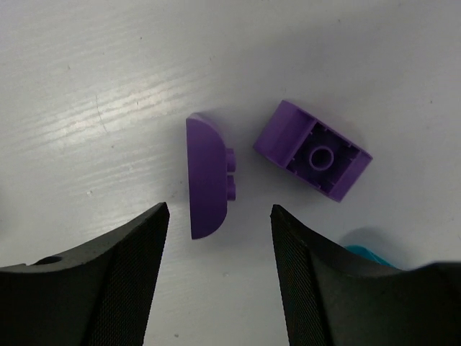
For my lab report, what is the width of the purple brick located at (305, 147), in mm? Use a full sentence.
The width across the purple brick located at (305, 147) works out to 29 mm.
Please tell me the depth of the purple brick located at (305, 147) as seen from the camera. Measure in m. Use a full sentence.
Measured from the camera, the purple brick located at (305, 147) is 0.145 m away.
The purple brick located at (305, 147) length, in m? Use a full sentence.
Taking its longest dimension, the purple brick located at (305, 147) measures about 0.056 m.
